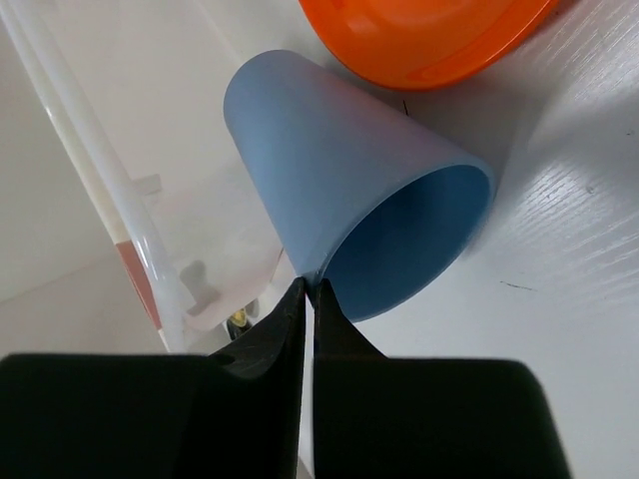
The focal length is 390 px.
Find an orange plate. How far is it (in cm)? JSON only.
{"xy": [400, 44], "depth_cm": 16.1}
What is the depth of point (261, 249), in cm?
31.8
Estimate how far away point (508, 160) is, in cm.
15.4
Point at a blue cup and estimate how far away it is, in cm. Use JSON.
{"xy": [373, 200], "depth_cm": 12.2}
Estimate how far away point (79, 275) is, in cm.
87.1
